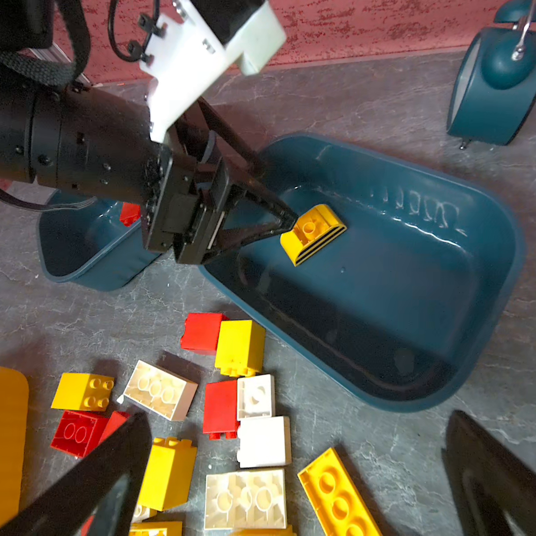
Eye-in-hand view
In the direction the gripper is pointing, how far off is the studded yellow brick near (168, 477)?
7.8 centimeters
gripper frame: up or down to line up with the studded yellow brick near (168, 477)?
Down
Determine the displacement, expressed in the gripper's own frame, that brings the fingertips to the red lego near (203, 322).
8.0 centimeters to the left; 9.1 centimeters down; 16.9 centimeters forward
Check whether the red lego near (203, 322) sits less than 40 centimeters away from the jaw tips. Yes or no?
Yes
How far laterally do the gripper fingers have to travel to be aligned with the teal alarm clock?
16.7 centimeters to the right
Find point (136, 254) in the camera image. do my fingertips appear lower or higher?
Lower
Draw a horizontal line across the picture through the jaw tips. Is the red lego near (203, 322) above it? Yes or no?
Yes
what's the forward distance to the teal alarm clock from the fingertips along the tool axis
20.4 centimeters
